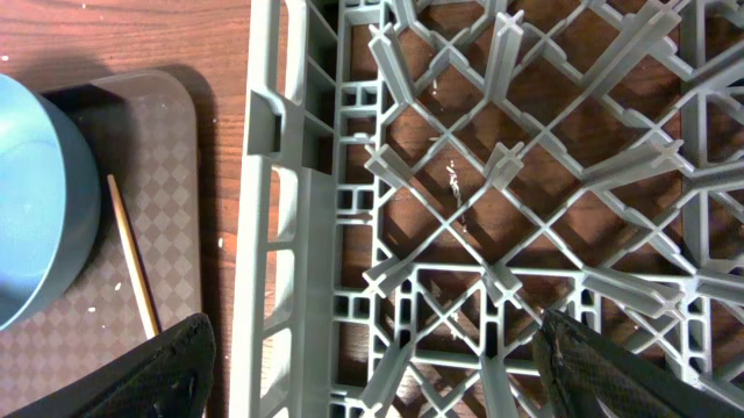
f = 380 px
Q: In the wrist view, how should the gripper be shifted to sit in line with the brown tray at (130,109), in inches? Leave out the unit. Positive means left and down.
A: 7.7, -0.7
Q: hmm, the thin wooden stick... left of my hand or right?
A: left
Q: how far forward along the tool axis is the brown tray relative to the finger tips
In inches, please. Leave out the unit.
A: 9.3
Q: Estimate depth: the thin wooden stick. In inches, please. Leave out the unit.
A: 11.5
